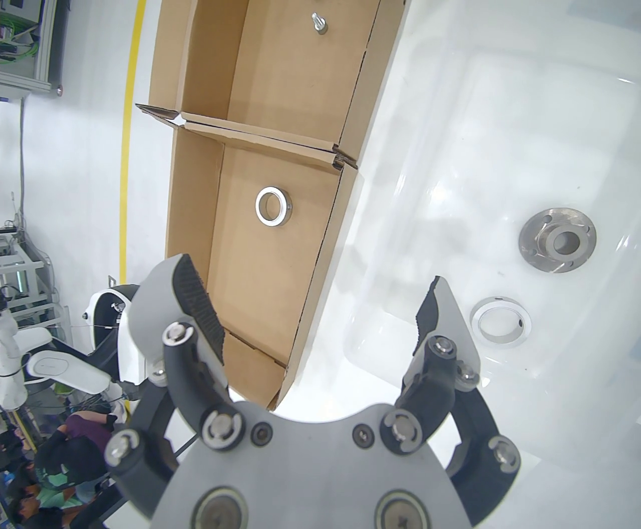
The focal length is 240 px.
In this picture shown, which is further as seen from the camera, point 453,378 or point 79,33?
point 79,33

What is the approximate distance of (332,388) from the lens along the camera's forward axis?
1.092 ft

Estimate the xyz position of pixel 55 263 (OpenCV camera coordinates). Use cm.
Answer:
(-284.9, -4.5, 247.0)

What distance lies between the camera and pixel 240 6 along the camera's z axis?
0.273m

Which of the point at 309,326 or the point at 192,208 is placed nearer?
the point at 309,326

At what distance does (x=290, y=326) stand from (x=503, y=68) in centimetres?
36.1

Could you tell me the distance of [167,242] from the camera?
0.344m

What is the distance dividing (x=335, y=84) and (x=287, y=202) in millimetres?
138

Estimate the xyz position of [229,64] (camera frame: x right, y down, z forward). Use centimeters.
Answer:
(-10.9, -26.4, 29.7)

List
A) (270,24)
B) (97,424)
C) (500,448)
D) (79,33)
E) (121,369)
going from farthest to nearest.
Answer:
(97,424) → (79,33) → (121,369) → (270,24) → (500,448)

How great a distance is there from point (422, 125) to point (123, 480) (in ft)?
0.987

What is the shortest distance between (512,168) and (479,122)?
0.165ft

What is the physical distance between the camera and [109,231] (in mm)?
1819

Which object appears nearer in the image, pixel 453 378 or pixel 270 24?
pixel 453 378

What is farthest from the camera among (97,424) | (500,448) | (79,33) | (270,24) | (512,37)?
(97,424)

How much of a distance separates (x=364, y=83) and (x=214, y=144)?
8.68 inches

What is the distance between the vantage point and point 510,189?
0.206 meters

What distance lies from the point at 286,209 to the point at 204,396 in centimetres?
25.4

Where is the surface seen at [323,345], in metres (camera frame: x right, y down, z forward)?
(0.014, 0.105, 0.325)

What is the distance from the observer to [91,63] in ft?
5.097

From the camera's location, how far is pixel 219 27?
268 mm

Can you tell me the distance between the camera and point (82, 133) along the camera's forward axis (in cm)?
174.5

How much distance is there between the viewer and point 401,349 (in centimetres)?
27.8
